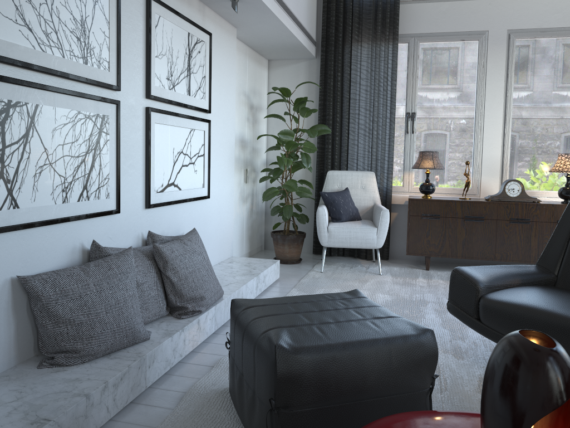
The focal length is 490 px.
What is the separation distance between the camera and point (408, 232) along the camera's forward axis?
415 cm

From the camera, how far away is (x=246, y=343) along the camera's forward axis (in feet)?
5.28

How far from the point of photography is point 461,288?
6.97ft

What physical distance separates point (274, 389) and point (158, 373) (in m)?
0.75

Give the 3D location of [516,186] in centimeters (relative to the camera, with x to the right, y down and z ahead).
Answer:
(187, -6, 400)

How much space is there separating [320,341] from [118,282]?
0.91 m

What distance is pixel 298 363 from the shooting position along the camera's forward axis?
1405 mm

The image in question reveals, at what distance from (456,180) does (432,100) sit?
771 millimetres

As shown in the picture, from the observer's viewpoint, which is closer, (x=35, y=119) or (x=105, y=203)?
(x=35, y=119)

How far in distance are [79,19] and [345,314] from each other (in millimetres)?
1549

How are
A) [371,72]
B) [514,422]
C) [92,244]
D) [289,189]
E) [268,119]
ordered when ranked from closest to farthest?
[514,422]
[92,244]
[289,189]
[371,72]
[268,119]

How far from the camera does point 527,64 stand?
431 centimetres

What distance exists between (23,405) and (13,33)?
1.19 meters

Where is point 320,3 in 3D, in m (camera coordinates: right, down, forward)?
(0.34, -1.82, 4.72)

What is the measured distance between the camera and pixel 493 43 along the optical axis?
435 cm

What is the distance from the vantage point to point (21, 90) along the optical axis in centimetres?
171

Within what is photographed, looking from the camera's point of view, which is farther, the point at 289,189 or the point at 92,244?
the point at 289,189

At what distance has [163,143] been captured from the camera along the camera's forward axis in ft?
8.80

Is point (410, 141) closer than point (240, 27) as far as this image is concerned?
No

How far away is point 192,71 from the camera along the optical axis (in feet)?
9.81

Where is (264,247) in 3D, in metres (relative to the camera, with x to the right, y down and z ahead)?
(-0.21, 0.54, 5.01)

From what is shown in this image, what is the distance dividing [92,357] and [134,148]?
1046 mm

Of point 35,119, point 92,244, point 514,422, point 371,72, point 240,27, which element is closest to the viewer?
point 514,422
